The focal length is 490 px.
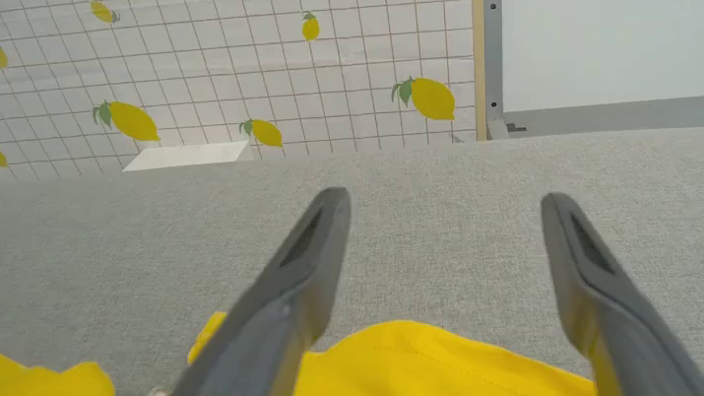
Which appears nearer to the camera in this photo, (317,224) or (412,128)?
(317,224)

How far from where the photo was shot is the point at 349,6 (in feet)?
2.64

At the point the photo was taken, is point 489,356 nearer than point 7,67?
Yes

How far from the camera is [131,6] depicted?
86.2 cm

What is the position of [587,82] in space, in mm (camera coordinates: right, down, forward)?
(500, -245, 958)

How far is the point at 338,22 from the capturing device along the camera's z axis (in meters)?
0.82

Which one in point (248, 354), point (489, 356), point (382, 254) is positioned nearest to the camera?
point (248, 354)

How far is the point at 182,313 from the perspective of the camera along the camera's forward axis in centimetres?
28.9

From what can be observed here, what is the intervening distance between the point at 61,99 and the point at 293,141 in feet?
1.46

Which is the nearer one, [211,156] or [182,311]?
[182,311]

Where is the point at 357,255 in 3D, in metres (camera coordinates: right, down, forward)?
(0.004, 0.035, 0.304)

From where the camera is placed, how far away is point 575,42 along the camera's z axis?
0.92 meters

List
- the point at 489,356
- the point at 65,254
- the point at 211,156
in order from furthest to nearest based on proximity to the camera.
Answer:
the point at 211,156 → the point at 65,254 → the point at 489,356

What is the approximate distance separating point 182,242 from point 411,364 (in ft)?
0.68

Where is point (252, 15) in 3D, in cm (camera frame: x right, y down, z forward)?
(-16.9, -31.4, 84.1)

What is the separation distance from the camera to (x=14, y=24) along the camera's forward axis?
2.988ft

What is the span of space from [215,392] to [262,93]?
89.6 centimetres

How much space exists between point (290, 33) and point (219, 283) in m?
0.64

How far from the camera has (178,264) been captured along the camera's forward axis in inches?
12.90

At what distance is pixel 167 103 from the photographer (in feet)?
3.17

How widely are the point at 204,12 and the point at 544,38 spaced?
646 millimetres

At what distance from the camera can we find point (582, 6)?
0.87 m
